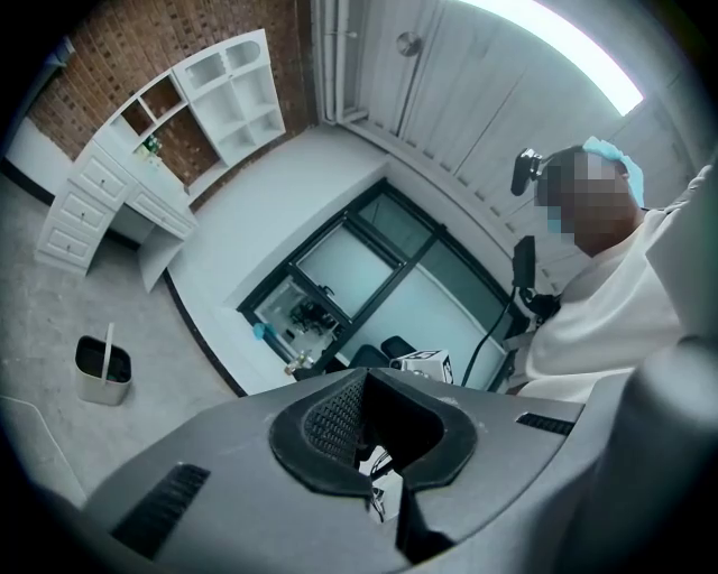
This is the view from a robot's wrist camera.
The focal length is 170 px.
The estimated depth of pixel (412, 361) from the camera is 9.4 inches.
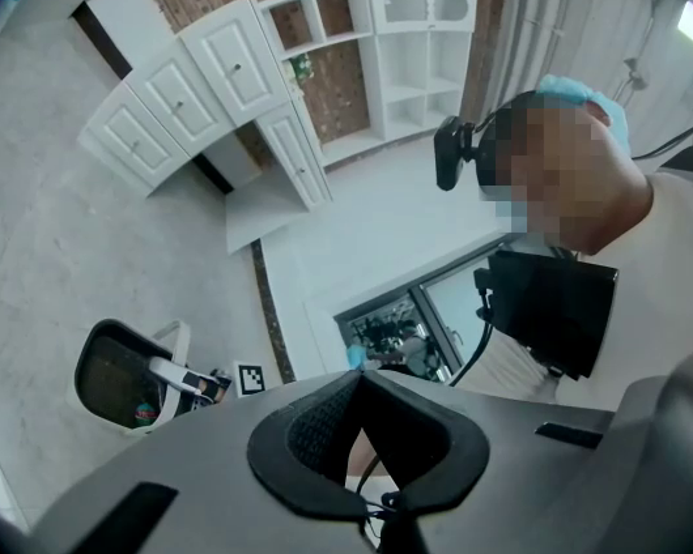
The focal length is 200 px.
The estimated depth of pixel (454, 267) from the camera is 54.7 inches.
